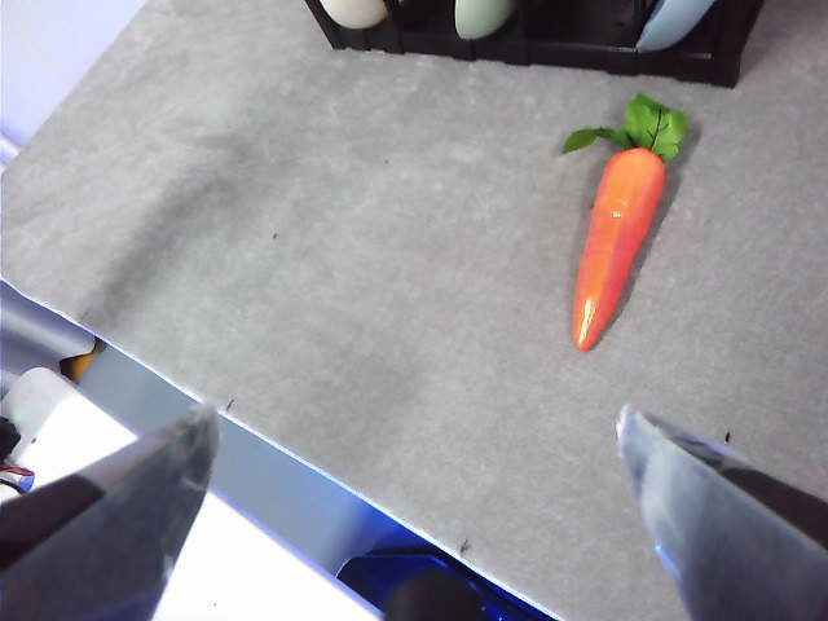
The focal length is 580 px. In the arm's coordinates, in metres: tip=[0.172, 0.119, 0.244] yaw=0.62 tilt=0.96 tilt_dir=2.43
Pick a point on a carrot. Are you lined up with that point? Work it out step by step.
Carrot: pixel (630, 186)
Spot straight below the gripper: (555, 569)
Error right in the image ≈ 0.079 m
Error up in the image ≈ 0.219 m
Image right, in the arm's axes = (cos(yaw), sin(yaw)) = (cos(0.62), sin(0.62)) = (0.814, 0.581)
Image up, in the arm's axes = (-sin(yaw), cos(yaw)) = (-0.581, 0.814)
Move = error right · image right + error up · image up = 0.079 · (0.814, 0.581) + 0.219 · (-0.581, 0.814) = (-0.063, 0.224) m
New position = tip + move = (0.172, 0.119) + (-0.063, 0.224) = (0.109, 0.343) m
Length of the move = √((-0.063)² + 0.224²) = 0.233 m
Lined up (within 0.02 m)? 0.233 ≥ 0.02, so no
